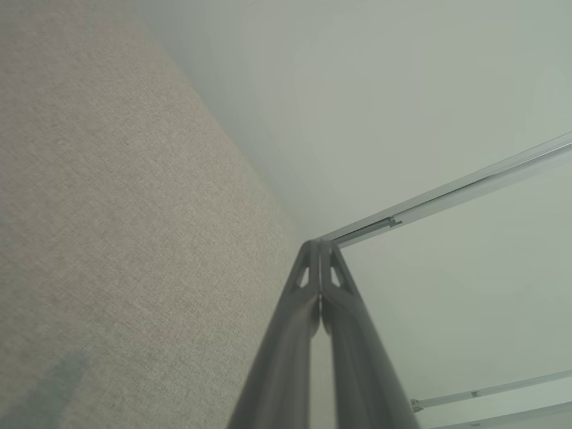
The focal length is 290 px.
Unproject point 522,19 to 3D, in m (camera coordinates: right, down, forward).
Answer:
(0.446, -0.374, 0.492)

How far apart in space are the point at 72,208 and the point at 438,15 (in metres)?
0.645

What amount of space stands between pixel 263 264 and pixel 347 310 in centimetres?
27.1

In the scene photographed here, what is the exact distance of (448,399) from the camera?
117.0 centimetres

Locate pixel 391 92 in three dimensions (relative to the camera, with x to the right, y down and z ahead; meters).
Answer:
(0.224, -0.261, 0.598)

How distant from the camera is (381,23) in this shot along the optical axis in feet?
1.765

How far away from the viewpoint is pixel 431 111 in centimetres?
60.7

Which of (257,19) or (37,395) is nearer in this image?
(37,395)

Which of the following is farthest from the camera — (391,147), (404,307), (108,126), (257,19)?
(404,307)

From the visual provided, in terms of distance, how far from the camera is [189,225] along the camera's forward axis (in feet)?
0.876

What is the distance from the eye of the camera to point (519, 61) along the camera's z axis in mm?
528

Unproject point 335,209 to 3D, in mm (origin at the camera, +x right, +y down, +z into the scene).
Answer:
(135, -15, 764)

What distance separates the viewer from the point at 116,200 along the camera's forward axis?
0.217 metres

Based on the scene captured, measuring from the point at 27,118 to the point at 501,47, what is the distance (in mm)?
722

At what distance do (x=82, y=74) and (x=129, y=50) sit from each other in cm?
9.2

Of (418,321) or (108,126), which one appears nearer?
(108,126)

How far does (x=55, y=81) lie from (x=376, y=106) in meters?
0.553

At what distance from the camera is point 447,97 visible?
23.12 inches

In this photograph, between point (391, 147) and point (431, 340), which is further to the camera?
point (431, 340)

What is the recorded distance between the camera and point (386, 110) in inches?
24.35

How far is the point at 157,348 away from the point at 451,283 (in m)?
0.897

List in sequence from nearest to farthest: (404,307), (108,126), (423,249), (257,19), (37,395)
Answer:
(37,395), (108,126), (257,19), (423,249), (404,307)

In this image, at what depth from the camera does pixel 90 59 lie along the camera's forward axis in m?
0.262
